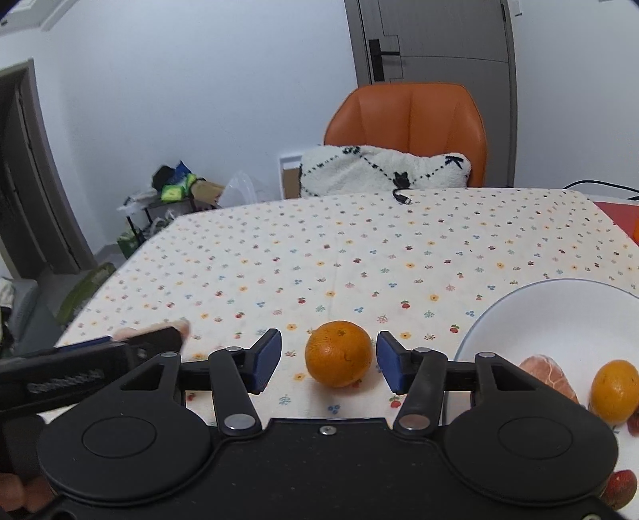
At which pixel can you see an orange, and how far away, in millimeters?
(338, 354), 165 millimeters

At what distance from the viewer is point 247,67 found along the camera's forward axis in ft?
4.345

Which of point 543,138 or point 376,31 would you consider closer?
point 543,138

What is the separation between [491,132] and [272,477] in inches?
69.93

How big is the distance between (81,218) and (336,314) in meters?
2.919

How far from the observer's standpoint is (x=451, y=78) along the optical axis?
1.231 m

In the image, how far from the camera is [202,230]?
1.377 ft

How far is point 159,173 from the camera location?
161.1 cm

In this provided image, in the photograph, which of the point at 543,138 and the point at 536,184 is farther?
the point at 536,184

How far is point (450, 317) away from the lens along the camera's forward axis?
0.212 metres

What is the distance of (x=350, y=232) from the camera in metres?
0.344

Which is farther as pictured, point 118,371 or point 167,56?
point 167,56

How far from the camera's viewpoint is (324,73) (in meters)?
1.324

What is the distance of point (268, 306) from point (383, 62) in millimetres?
1484

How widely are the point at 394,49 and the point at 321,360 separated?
1.568 m

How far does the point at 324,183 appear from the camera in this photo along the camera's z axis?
77.4cm

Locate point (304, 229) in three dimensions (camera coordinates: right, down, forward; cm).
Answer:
(-3.0, -4.3, 36.7)

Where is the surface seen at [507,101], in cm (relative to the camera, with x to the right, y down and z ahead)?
(97.9, -88.9, 123.2)
